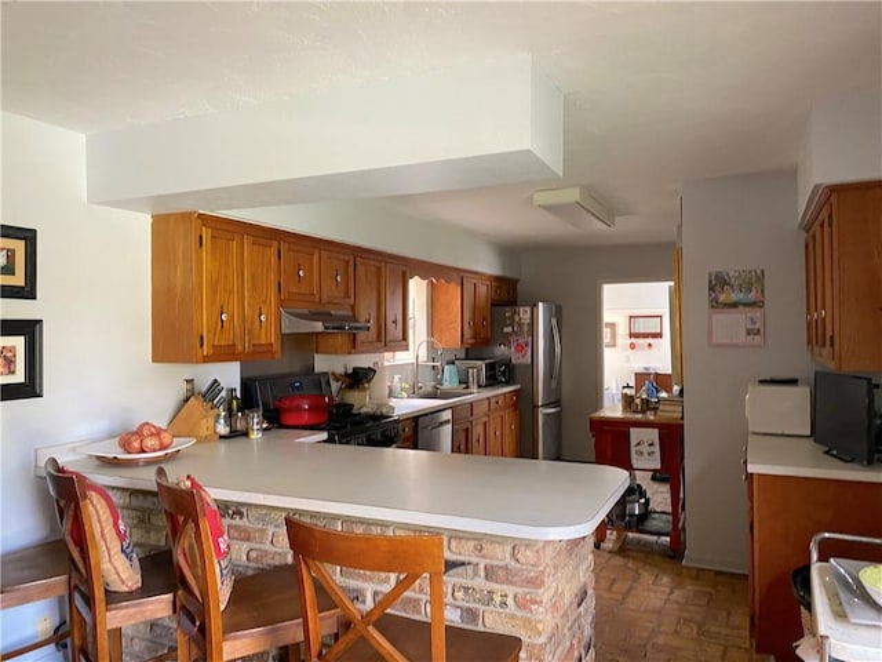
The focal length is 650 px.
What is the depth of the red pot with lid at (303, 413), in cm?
373.9
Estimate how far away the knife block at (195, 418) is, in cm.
322.7
